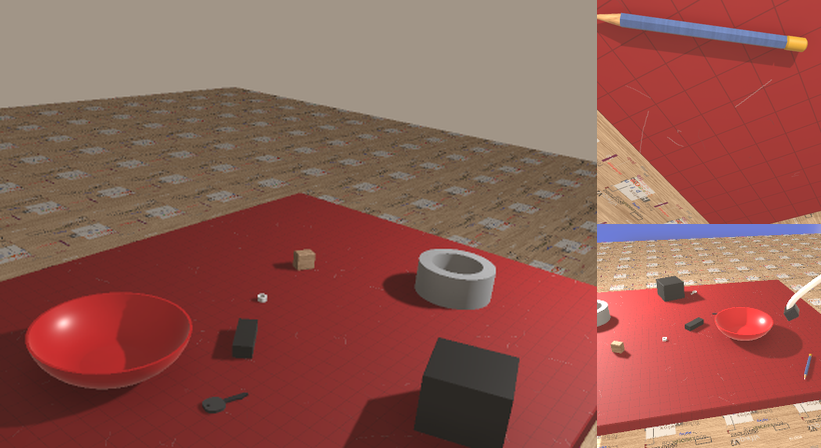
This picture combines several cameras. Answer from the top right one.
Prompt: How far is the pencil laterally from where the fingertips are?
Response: left by 0.6 centimetres

